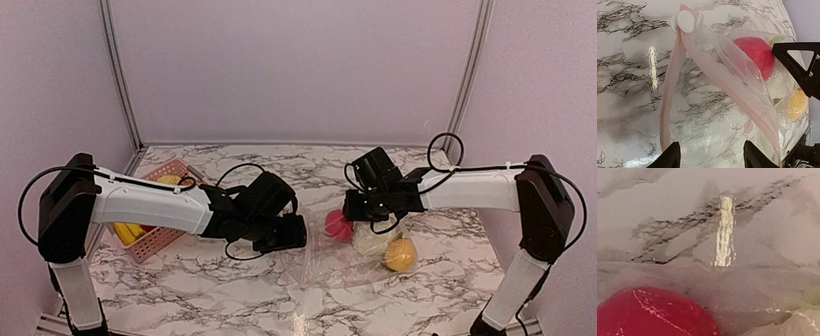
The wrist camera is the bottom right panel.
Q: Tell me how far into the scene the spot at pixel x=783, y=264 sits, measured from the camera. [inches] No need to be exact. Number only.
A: 7
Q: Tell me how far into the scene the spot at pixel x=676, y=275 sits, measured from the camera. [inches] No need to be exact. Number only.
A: 7
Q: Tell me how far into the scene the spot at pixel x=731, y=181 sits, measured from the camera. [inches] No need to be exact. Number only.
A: 7
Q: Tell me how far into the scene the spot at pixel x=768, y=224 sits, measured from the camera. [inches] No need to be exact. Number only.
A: 7
